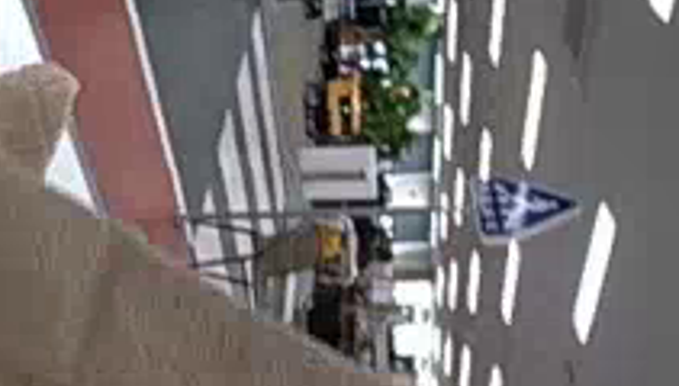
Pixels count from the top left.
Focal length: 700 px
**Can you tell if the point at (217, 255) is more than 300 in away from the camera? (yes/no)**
No

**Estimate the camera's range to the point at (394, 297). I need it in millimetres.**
9999 mm, roughly.

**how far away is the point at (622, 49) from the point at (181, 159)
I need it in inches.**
117.6 in

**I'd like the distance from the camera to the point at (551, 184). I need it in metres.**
Depth: 6.528 m.

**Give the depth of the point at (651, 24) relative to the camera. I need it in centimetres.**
Around 434.2 cm.

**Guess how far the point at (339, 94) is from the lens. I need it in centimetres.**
The point at (339, 94) sits about 939.3 cm away.

